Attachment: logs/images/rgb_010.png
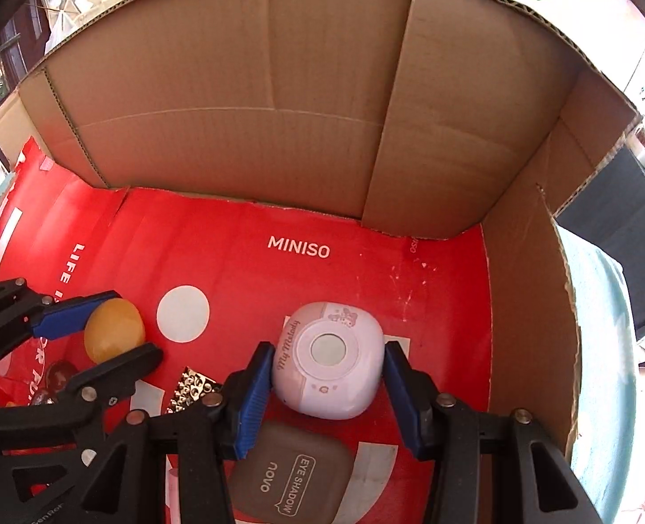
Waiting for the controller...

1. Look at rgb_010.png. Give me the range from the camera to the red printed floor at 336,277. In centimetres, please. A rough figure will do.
Around 14 cm.
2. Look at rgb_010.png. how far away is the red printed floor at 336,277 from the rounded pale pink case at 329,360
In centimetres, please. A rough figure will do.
Around 6 cm.
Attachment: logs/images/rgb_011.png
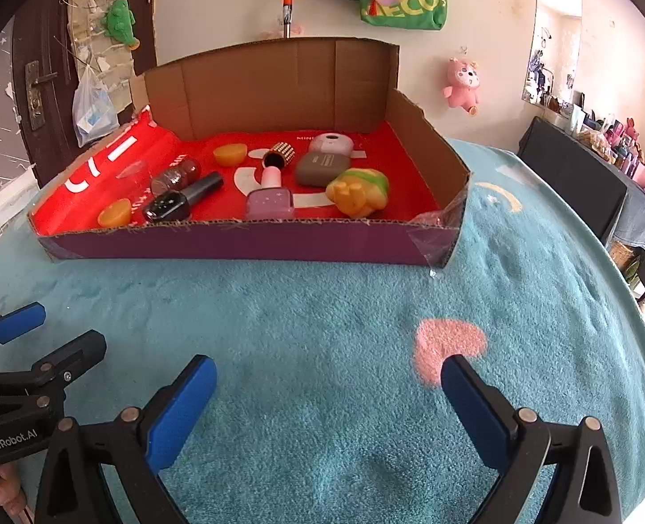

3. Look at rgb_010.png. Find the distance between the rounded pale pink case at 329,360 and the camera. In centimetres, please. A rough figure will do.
Around 10 cm.
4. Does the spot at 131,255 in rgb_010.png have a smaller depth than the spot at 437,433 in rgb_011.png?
No.
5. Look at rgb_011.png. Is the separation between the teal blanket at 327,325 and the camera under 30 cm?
Yes.
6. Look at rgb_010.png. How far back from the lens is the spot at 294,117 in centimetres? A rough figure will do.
Around 11 cm.
